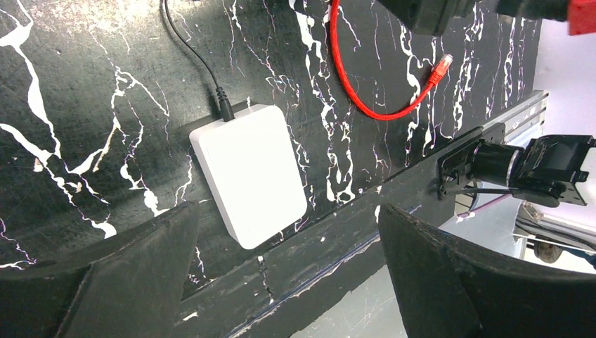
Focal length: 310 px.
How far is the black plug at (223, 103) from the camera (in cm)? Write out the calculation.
Actual size ≈ 2.5 cm
Opposite edges: (220, 87), (228, 121)
Apparent size = √((228 - 220)² + (121 - 87)²) = 35 px
Depth = focal length × actual size / apparent size = 310 × 2.5 / 35 = 22.1 cm
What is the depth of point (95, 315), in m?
0.071
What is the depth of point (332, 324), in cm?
37.5
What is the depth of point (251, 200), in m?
0.236
